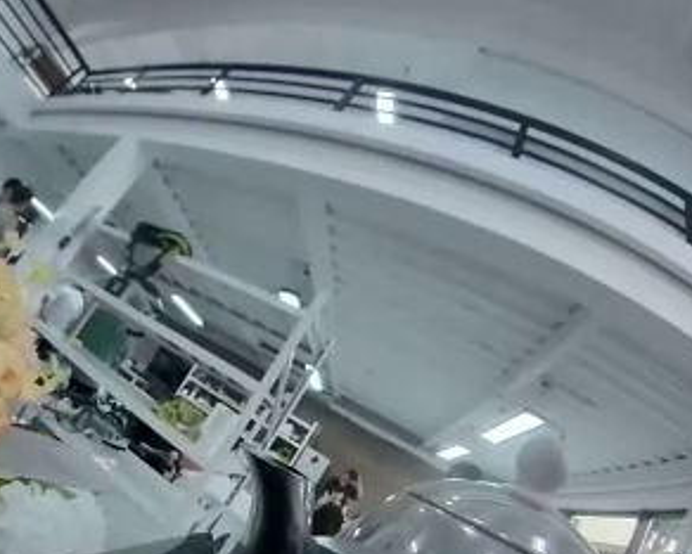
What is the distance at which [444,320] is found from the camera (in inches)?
129.12

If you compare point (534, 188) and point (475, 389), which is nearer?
point (534, 188)

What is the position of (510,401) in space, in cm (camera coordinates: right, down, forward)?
(177.5, 121.7, 364.2)

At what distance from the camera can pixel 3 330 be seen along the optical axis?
0.464ft

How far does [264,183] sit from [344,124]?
665 mm

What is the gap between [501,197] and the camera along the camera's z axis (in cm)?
197.6

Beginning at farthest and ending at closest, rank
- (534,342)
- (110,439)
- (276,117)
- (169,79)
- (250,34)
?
1. (250,34)
2. (169,79)
3. (534,342)
4. (276,117)
5. (110,439)

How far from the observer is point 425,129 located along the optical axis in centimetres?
265.7

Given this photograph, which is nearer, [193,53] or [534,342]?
[534,342]

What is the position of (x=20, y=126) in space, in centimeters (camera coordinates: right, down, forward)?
(-373.0, -211.2, 319.5)

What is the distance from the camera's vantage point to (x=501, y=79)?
3250 millimetres

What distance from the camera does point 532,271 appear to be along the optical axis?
194.1 cm

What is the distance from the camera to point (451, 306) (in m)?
3.058

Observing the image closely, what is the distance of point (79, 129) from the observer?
9.403ft

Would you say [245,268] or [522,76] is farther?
[245,268]

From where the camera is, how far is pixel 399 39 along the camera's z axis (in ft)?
11.854

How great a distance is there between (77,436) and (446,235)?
2.344 meters

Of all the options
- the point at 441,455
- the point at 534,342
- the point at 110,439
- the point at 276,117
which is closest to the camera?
the point at 110,439

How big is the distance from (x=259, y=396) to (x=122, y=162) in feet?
7.457

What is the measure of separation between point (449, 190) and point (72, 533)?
6.931 ft

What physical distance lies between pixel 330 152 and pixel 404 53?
90.18 inches

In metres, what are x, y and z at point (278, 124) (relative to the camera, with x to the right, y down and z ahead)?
(-0.399, -1.011, 2.316)

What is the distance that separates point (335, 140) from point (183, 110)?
4.109 feet
